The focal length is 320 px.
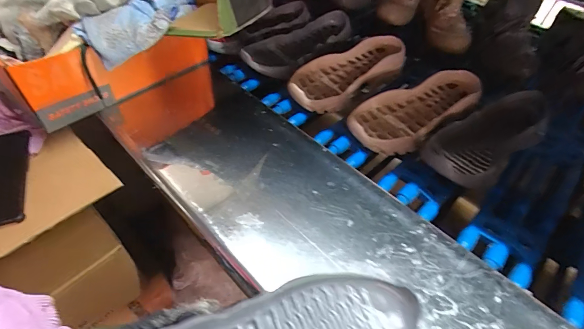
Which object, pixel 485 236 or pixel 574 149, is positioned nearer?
pixel 485 236

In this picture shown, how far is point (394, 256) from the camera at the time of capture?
1.305 ft

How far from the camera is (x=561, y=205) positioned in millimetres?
505

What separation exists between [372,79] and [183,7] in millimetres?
377

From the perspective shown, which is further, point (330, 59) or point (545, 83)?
point (545, 83)

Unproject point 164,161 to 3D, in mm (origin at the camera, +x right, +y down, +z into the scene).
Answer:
(-247, -7, 620)

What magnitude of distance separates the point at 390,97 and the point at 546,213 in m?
0.308

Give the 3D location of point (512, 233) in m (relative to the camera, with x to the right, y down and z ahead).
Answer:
(0.318, 0.100, 0.460)

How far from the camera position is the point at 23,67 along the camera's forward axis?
42.2 centimetres

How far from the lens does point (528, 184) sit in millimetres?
515

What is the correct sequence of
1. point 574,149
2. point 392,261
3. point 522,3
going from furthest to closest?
point 522,3, point 574,149, point 392,261

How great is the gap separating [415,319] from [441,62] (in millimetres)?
620

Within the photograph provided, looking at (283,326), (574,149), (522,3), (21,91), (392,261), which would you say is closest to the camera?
(283,326)

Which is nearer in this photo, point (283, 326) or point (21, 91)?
point (283, 326)

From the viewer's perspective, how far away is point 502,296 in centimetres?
37.3

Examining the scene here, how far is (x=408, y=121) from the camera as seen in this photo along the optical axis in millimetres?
595

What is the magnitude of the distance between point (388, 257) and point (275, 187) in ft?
0.579

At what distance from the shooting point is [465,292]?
374 millimetres

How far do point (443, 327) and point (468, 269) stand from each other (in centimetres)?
8.4

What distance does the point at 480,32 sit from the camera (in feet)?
2.565

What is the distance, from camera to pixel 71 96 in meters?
0.491

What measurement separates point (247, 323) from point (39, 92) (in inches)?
16.96

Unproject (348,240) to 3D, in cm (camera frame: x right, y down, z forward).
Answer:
(7.2, 9.8, 40.9)
